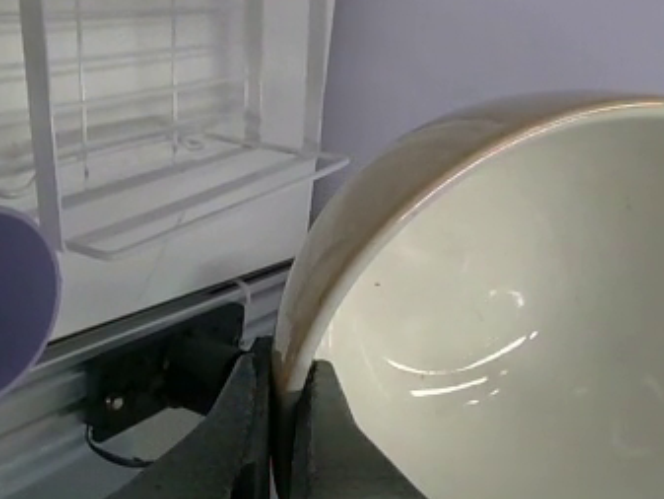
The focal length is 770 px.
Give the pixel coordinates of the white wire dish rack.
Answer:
(150, 18)

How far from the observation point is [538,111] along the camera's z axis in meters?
0.130

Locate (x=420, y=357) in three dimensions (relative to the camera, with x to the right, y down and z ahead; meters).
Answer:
(0.022, 0.027, 0.189)

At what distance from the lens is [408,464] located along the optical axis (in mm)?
182

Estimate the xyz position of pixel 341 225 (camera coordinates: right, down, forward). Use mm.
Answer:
(2, -4, 132)

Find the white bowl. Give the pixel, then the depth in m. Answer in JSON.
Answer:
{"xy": [584, 314], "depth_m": 0.190}

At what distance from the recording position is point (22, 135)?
1.556 feet

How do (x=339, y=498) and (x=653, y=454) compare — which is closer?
(x=339, y=498)

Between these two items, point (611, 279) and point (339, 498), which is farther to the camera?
point (611, 279)

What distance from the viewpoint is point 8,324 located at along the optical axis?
0.351 meters

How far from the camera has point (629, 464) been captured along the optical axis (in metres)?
0.185

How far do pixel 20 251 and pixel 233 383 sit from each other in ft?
0.838

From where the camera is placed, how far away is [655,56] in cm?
72.0

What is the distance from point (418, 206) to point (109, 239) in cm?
47.7

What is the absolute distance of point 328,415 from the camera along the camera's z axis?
0.108 m

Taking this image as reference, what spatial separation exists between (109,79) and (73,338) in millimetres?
188

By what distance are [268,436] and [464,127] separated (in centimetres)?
6.7

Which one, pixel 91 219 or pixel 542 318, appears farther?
pixel 91 219

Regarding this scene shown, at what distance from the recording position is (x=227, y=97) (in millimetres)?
661
